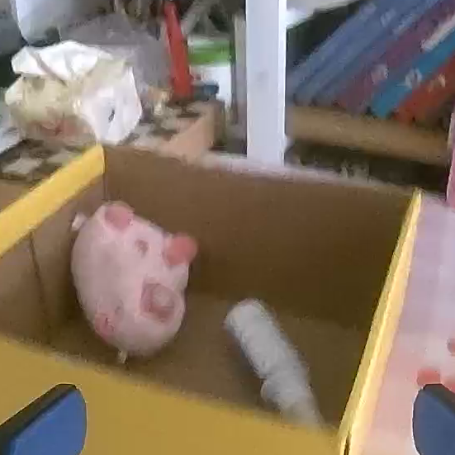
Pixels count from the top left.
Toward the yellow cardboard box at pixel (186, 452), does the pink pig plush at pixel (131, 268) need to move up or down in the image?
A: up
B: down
B
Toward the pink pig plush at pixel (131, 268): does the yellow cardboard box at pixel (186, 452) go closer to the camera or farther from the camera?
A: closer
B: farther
B
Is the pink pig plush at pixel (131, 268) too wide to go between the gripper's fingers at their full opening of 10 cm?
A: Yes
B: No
B
